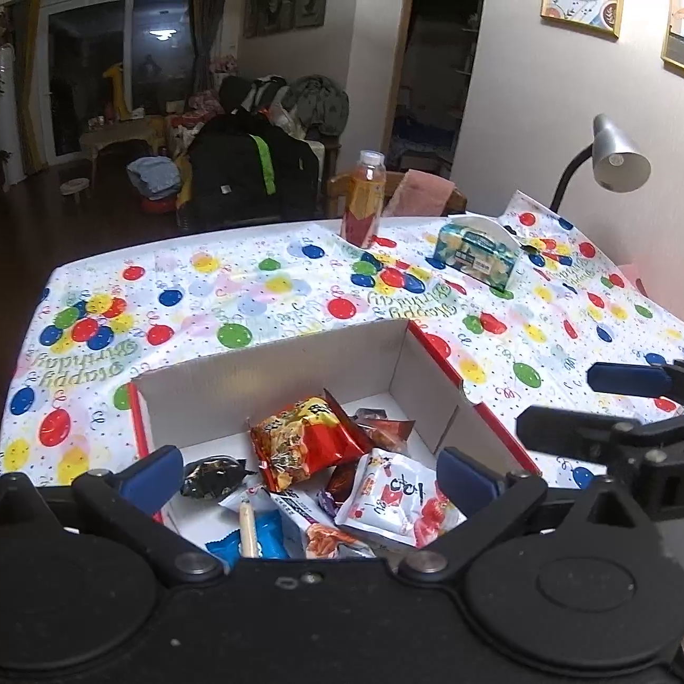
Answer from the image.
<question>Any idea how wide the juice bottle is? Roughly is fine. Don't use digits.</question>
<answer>seven centimetres</answer>
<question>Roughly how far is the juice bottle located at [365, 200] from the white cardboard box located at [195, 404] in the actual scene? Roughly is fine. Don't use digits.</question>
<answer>fifty centimetres</answer>
